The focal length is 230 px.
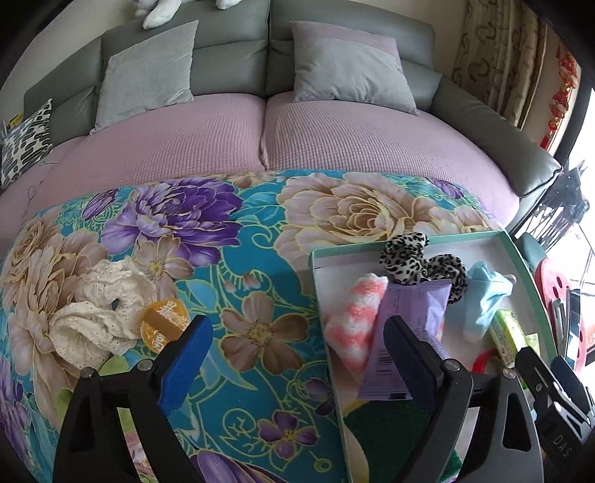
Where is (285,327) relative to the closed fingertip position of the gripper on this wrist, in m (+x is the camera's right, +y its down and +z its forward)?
(-0.009, 0.026, 0.056)

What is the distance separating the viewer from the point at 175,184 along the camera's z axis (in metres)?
0.290

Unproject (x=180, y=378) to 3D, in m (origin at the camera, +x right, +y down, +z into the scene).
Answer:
(-0.045, 0.048, 0.072)

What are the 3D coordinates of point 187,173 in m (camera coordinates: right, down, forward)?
(-0.177, -0.133, 0.323)

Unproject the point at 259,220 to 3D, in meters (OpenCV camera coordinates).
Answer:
(-0.041, -0.040, 0.252)

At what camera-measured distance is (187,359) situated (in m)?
0.080

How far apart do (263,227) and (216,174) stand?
0.460ft

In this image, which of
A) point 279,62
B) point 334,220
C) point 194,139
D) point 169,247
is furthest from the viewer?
point 279,62

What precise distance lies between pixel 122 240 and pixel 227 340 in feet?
0.618

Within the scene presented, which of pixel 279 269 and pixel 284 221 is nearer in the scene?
pixel 279 269

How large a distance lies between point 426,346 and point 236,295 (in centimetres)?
16.4

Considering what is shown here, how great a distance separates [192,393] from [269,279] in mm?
125

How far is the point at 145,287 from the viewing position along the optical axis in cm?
16.8

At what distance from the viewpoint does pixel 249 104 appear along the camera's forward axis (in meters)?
0.567

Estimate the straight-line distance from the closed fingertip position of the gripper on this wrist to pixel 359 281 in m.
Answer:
0.052

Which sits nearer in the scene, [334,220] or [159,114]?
[334,220]

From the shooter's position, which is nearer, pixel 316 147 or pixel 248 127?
pixel 316 147

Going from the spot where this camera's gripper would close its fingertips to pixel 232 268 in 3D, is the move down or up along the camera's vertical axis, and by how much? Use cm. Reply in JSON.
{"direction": "up", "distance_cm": 2.3}

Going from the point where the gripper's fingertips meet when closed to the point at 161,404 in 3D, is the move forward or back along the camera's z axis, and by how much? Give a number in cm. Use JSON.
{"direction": "back", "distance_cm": 7.7}

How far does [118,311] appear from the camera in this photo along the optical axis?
0.152 m

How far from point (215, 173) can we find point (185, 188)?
7.4 centimetres

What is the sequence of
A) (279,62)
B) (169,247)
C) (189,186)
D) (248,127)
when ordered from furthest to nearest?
(279,62), (248,127), (189,186), (169,247)

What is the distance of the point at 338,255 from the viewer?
20.7 centimetres

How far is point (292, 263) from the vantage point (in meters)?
0.224

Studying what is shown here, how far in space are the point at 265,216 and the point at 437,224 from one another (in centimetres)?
23.0

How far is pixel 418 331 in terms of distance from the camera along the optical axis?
121mm

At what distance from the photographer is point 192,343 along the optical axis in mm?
86
